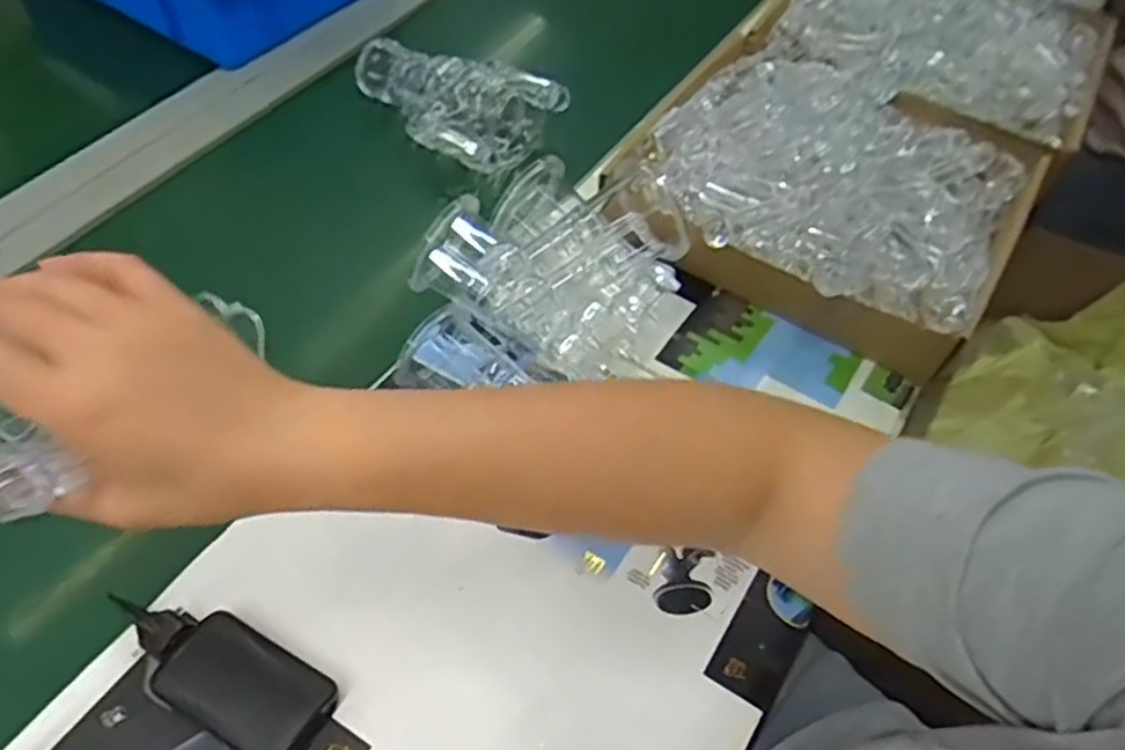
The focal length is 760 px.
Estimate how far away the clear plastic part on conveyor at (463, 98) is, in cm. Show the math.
Edges: (365, 43), (565, 111)
Actual size ≈ 19.8 cm
Size in the image = √((565 − 365)² + (111 − 43)²) = 211 px
Distance = focal length × actual size ÷ size in the image = 760 × 19.8 ÷ 211 = 71.3 cm
